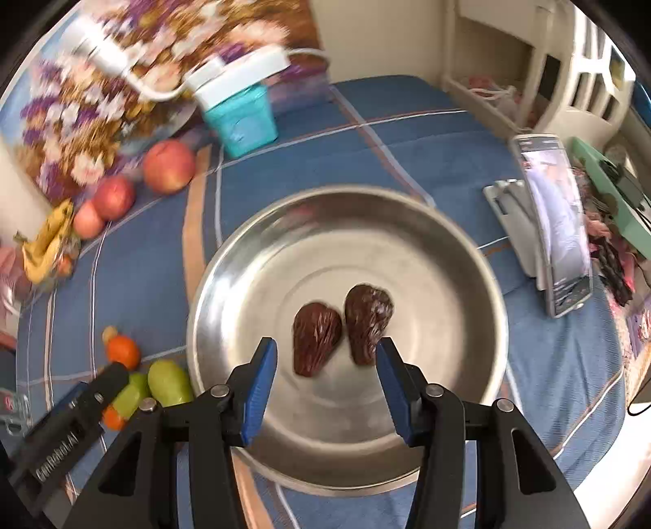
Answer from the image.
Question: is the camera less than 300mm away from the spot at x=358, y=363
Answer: Yes

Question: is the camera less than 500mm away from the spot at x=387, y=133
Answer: Yes

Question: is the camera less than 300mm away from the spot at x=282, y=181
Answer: Yes

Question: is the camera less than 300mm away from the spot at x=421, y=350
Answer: Yes

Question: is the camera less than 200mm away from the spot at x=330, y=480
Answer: Yes

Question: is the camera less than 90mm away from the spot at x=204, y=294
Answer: No

